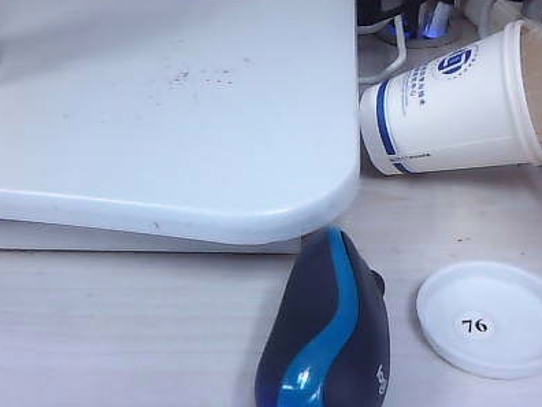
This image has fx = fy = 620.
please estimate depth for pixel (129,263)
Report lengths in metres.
Depth: 0.325 metres.

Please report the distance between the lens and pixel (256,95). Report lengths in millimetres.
Around 340 millimetres.

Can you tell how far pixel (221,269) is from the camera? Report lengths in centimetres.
Close to 31.7 centimetres.

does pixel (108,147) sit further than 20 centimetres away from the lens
Yes

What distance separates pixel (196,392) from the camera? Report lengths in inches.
Close to 10.2 inches.

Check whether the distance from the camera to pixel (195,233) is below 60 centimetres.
Yes

